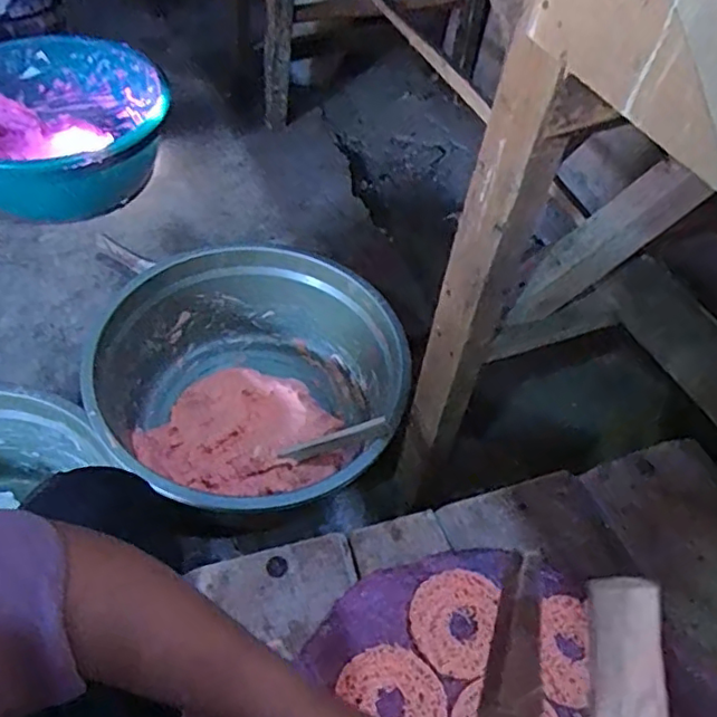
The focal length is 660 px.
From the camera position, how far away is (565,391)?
1110mm

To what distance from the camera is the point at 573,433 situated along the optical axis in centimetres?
105.1

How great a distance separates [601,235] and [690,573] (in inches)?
12.78

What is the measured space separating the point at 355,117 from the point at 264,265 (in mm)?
763

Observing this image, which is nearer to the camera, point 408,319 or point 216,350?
point 216,350

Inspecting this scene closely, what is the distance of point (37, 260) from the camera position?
1.161 metres

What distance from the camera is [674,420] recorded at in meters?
0.813

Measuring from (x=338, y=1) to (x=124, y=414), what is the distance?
42.61 inches

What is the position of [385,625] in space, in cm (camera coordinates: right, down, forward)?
(2.1, 21.1, 51.8)

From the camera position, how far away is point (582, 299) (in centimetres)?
74.9

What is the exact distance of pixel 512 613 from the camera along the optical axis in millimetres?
285

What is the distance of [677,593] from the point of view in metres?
0.555

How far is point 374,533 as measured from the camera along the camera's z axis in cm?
56.8

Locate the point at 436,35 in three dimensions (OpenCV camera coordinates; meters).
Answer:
(0.199, -0.836, 1.750)

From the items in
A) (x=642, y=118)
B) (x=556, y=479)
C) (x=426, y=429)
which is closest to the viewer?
(x=642, y=118)

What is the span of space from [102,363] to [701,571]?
2.344ft

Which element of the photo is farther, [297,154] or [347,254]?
[297,154]

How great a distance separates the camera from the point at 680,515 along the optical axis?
1.949 feet

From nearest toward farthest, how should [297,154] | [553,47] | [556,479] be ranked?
[553,47] → [556,479] → [297,154]

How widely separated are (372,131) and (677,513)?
1.267 m

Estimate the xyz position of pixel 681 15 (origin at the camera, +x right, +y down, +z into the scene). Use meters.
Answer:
(0.174, -0.185, 0.370)

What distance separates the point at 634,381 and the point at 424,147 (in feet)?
2.639

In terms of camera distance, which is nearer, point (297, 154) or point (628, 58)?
point (628, 58)
